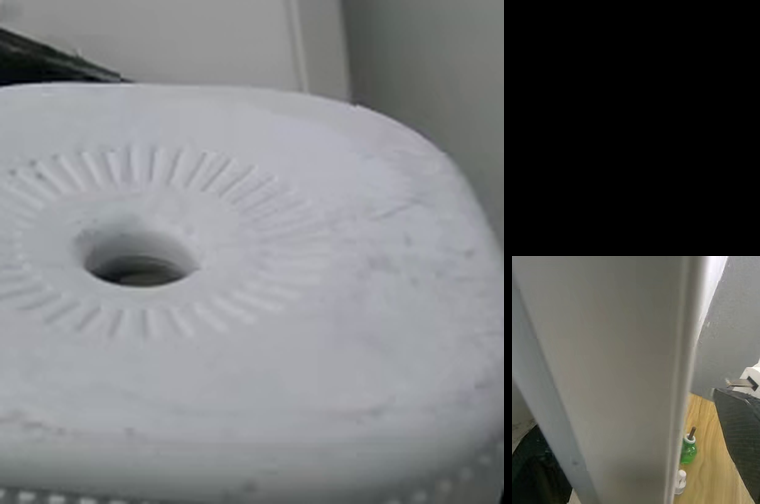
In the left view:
- Estimate the camera's range to the white mosquito repellent heater seen at column 141, row 342. Measure in m. Answer in JSON.
- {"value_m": 0.065}
- Estimate the camera's range to the spot at pixel column 408, row 377. Measure in m. Answer in JSON.
- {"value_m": 0.065}
- Estimate the camera's range to the spot at pixel column 126, row 180. Measure in m. Answer in JSON.
- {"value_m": 0.086}
- Estimate the camera's range to the spot at pixel column 104, row 291. Measure in m. Answer in JSON.
- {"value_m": 0.071}
- Estimate the camera's range to the spot at pixel column 466, row 411. Measure in m. Answer in JSON.
- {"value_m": 0.065}
